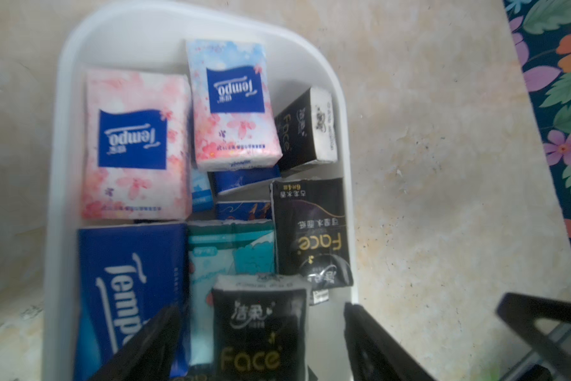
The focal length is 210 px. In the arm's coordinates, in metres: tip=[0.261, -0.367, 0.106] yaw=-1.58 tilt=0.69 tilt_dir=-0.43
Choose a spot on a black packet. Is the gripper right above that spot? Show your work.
Black packet: pixel (258, 346)
Spot straight below the gripper: (266, 315)
Gap right in the image ≈ -0.006 m
Gap up in the image ≈ -0.009 m
Image right, in the arm's axes = (cos(yaw), sin(yaw)) = (cos(-1.58), sin(-1.58)) = (-0.009, -1.000)
Image up, in the arm's axes = (-sin(yaw), cos(yaw)) = (1.000, -0.009)
Move = gap right · image right + gap up · image up = -0.006 · (-0.009, -1.000) + (-0.009) · (1.000, -0.009) = (-0.009, 0.006) m
New position = tip + move = (0.261, -0.367) + (-0.009, 0.006) = (0.252, -0.361) m
Distance to move = √((-0.009)² + 0.006²) = 0.011 m
Lined up (within 0.02 m)? 0.011 < 0.02, so yes
